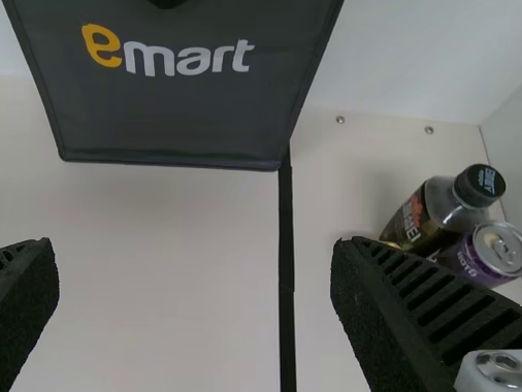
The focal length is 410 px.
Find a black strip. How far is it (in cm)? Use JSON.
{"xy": [286, 210], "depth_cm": 52.7}
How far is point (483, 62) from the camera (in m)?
0.526
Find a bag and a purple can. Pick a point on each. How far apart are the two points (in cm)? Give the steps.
Bag: at (157, 69), depth: about 37.6 cm
Purple can: at (492, 255), depth: about 35.5 cm
Offset across the image: about 34.5 cm
Depth offset = 37.6 - 35.5 = 2.1 cm
Straight-line distance = sqrt(offset across the image^2 + depth offset^2) = sqrt(34.5^2 + 2.1^2) = 34.6 cm
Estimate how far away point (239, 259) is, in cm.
49.0
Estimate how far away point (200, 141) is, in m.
0.495
